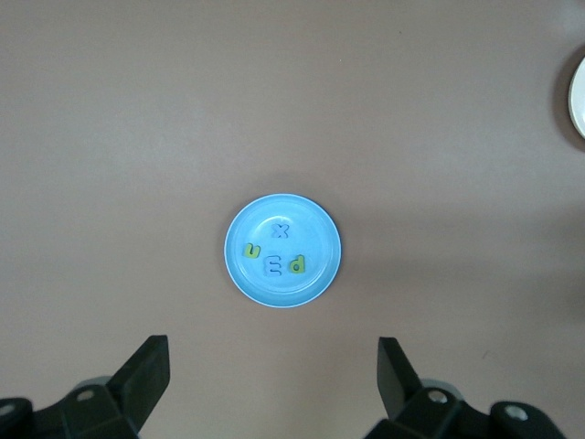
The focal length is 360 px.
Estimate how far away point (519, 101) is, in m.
0.609
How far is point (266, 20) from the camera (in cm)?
58.4
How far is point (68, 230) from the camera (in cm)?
61.9
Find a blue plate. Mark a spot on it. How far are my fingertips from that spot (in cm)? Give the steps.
Where the fingertips would meet: at (273, 357), depth ≈ 16.4 cm
Blue plate: at (283, 244), depth ≈ 62.6 cm
Forward = object depth − fingertip depth = 62.6 − 16.4 = 46.2 cm
Right of the fingertips ≈ -1.0 cm
Down from the fingertips ≈ -2.5 cm
Total distance = √(forward² + right² + down²) = √(46.2² + (-1.0)² + (-2.5)²) = 46.3 cm
